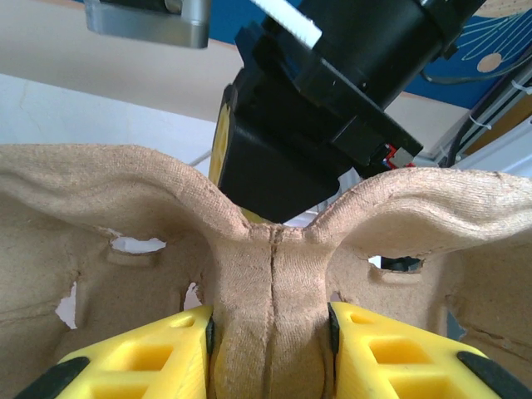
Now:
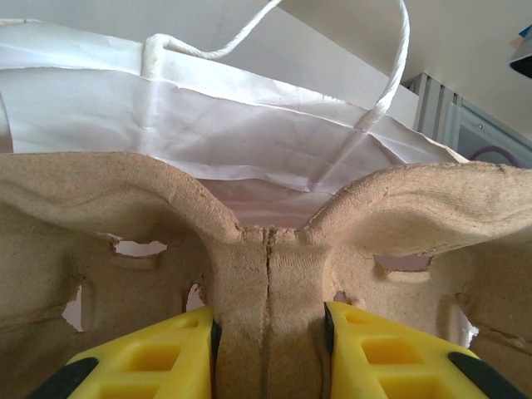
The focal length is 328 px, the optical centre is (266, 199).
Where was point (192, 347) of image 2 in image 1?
on the gripper
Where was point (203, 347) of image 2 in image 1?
on the gripper
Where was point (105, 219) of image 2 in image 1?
moved
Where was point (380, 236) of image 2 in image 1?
moved
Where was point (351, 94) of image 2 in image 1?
hidden
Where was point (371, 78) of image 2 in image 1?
hidden
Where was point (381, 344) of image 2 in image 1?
on the gripper
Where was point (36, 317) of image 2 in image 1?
moved
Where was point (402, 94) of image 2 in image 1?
hidden
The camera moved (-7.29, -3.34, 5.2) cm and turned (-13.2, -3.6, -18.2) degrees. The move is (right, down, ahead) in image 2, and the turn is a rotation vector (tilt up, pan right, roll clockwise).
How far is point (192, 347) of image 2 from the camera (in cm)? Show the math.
Same point in image 1: it moves with the camera, so can't triangulate
Estimated depth ≈ 6.7 cm
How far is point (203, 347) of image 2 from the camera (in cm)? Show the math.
Same point in image 1: it moves with the camera, so can't triangulate
Estimated depth ≈ 6.7 cm
